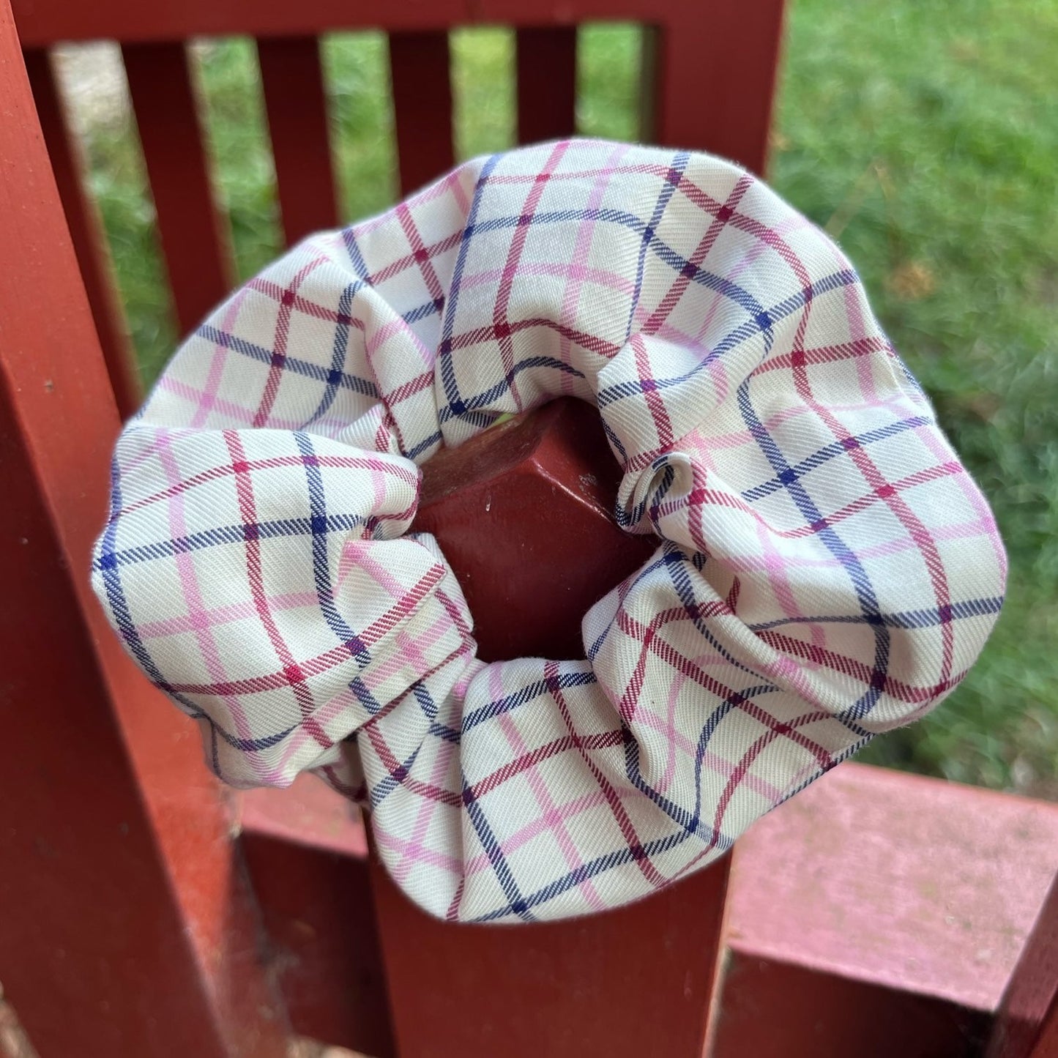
Depth to the scrunchie at pixel (703,452), please.
(A) 57.3 cm (B) 10.8 cm (C) 32.9 cm (D) 18.9 cm
D

What distance is the point at (419,788) from the camera at?
(A) 3.5 cm (B) 20.6 cm (C) 6.3 cm (D) 11.4 cm
B

Depth estimate for the point at (673,509), please.
(A) 12.0 cm (B) 18.3 cm (C) 27.9 cm
B

Can you tell how far the point at (657,763) is from the camera?
(A) 4.7 cm (B) 9.4 cm (C) 18.9 cm
C

Estimate, in the real 3D scene, the distance from the scrunchie at pixel (703,452) to the point at (673,509). (Unit: cm)
1.0 cm

Could you estimate how far the point at (605,795) is from the camera?
(A) 12.2 cm (B) 4.5 cm (C) 20.1 cm (D) 7.4 cm
C

Length of the straight line joining the point at (605,795) and the point at (419,788)?
(A) 0.7 cm (B) 1.3 cm (C) 2.6 cm
C

